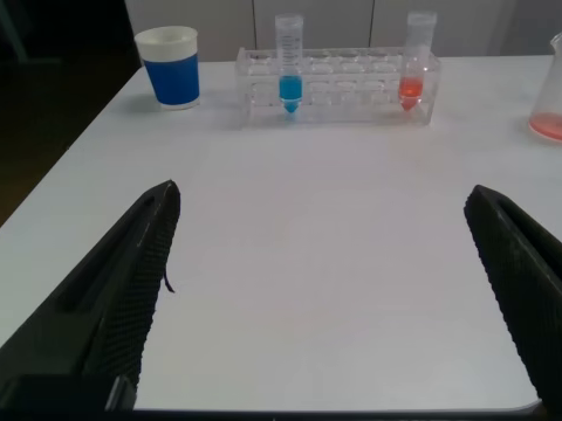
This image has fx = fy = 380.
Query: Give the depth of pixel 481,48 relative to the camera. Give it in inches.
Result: 42.5 in
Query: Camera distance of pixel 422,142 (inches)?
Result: 17.0 in
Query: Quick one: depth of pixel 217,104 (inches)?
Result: 20.8 in
